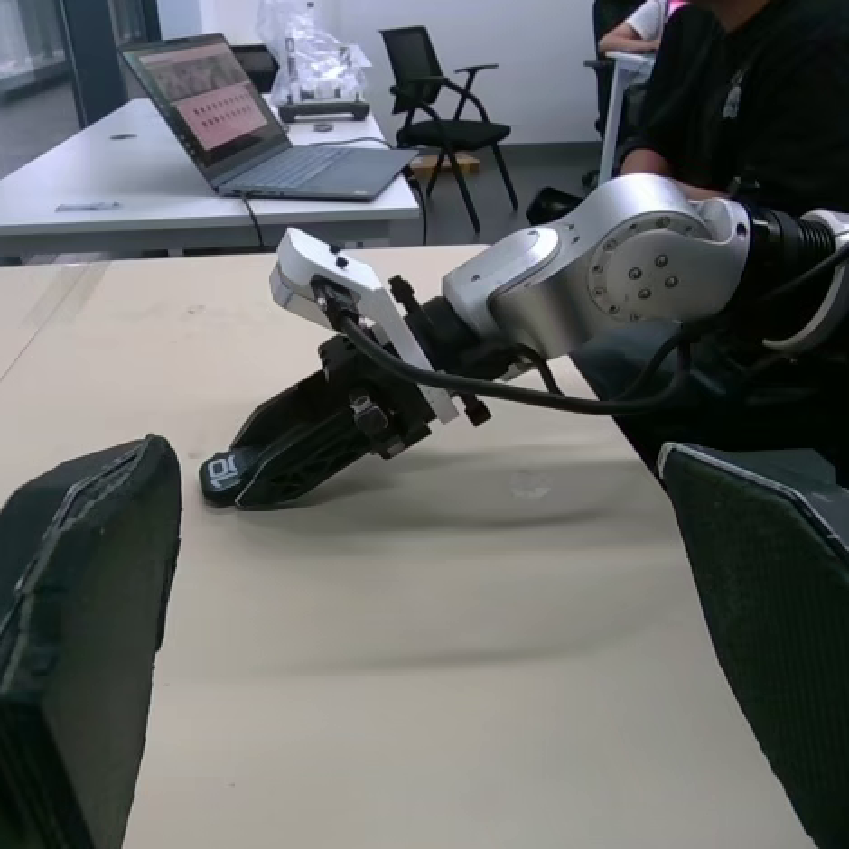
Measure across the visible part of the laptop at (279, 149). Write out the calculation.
Actual span ≈ 40.0 cm
Endpoints: (124, 56), (365, 201)
Apparent span = √((365 − 124)² + (201 − 56)²) = 281 px
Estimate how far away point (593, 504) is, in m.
0.344
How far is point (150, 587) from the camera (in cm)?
8.5
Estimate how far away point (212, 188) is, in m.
1.029
